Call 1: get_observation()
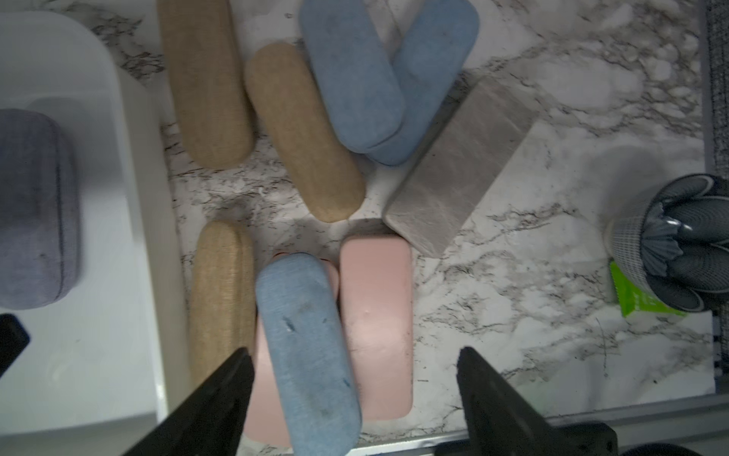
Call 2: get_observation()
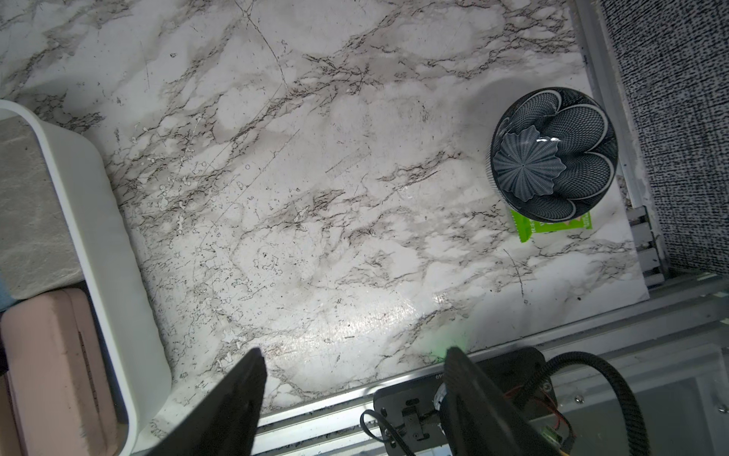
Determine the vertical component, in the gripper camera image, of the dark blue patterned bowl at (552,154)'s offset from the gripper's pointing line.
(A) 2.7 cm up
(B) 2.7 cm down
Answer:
(A) 2.7 cm up
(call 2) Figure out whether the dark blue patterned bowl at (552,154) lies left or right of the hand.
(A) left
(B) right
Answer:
(B) right
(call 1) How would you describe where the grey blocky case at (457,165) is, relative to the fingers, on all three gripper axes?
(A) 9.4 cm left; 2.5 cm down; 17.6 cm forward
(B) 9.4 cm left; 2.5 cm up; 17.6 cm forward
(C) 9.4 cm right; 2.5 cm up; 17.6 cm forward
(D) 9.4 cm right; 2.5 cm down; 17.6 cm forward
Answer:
(C) 9.4 cm right; 2.5 cm up; 17.6 cm forward
